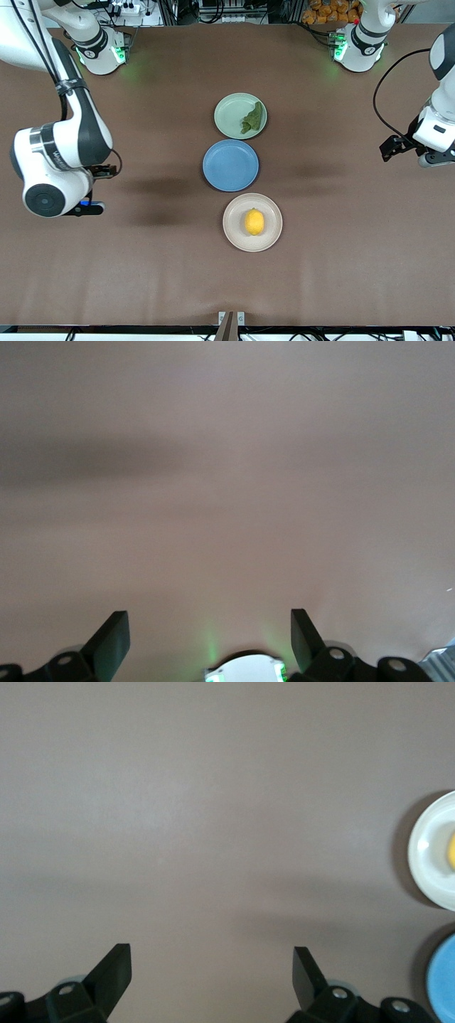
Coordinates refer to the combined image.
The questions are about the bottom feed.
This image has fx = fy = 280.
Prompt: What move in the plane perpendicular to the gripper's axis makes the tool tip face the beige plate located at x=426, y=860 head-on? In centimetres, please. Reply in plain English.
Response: In the wrist camera view, aligning the jaws with the beige plate located at x=426, y=860 takes a move of 33.0 cm to the right and 2.9 cm up.

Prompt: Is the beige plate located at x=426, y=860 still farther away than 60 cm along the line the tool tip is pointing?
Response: No

